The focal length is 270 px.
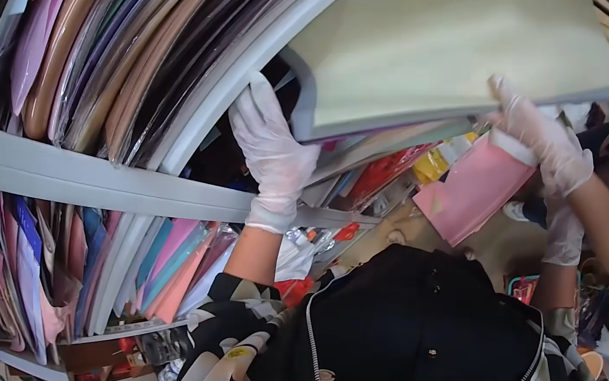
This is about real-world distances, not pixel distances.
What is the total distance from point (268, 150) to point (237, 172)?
0.579 feet

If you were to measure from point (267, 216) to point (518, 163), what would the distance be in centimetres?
117.1

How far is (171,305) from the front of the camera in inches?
25.96

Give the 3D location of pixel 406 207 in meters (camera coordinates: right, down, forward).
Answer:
(0.496, 0.086, 1.229)

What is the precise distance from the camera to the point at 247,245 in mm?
348

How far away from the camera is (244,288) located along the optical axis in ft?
1.102

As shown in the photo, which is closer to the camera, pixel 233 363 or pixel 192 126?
pixel 233 363

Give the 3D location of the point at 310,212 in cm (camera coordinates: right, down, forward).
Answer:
(1.6, 5.8, 69.8)

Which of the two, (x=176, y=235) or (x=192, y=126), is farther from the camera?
(x=176, y=235)

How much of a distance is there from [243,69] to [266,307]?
0.932 feet

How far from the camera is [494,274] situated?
3.342 feet

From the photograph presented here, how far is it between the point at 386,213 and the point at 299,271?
1.904ft

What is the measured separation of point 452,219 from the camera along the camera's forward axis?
1093mm

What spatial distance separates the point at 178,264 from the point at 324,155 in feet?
1.418

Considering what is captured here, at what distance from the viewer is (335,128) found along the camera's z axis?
0.339 metres

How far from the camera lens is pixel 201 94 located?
0.261 metres

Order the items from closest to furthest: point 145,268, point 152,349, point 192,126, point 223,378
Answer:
point 223,378
point 192,126
point 145,268
point 152,349

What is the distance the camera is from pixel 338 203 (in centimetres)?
85.7

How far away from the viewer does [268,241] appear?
0.352 m

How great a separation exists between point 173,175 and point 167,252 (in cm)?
32.7

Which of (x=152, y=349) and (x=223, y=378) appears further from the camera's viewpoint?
(x=152, y=349)

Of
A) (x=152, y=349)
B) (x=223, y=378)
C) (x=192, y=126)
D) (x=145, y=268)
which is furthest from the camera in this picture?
(x=152, y=349)

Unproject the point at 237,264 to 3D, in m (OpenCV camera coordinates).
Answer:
(-0.093, 0.100, 0.347)
